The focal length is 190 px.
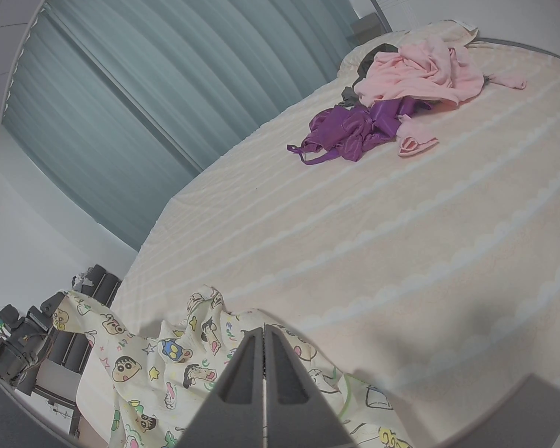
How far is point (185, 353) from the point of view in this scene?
0.741ft

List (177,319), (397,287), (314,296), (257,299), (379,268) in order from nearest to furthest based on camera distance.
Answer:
(397,287) → (379,268) → (314,296) → (257,299) → (177,319)

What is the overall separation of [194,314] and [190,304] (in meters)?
0.030

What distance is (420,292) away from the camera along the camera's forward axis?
0.154 meters

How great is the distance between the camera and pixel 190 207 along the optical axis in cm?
80.9

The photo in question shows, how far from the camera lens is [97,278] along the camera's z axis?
154.0 centimetres

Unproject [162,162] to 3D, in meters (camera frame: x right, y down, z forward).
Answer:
(-1.017, -0.552, 1.463)

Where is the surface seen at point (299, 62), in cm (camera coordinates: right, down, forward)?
(16.1, -113.4, 111.9)

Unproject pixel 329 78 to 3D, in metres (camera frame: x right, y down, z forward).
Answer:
(0.406, -1.120, 1.270)

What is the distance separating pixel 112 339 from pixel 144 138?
166.3 centimetres

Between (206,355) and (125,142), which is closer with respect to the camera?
(206,355)

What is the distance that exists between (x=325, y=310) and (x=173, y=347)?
219 mm

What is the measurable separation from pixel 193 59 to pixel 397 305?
166.3cm

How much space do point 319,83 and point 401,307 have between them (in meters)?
1.544

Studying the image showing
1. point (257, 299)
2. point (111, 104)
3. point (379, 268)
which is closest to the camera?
point (379, 268)

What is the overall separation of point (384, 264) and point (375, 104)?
32.5 cm

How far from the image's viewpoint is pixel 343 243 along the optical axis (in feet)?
0.798

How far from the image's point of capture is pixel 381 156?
308 mm

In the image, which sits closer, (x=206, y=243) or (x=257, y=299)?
(x=257, y=299)

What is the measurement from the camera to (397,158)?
0.284 meters

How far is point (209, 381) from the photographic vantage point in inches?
7.27

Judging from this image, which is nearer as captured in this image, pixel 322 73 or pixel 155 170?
pixel 322 73

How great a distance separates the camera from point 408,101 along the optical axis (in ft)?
0.991
